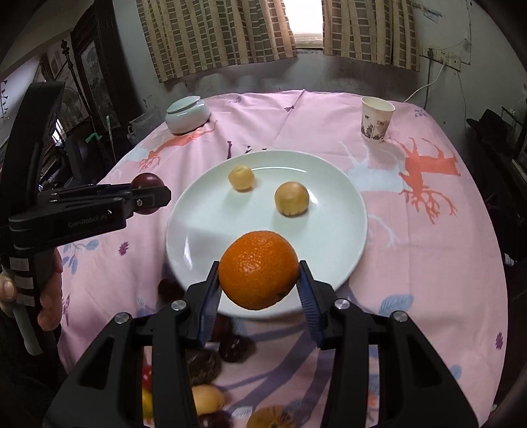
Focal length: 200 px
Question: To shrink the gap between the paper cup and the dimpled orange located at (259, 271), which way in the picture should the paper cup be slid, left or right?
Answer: left

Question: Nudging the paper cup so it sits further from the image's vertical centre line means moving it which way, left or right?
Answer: right

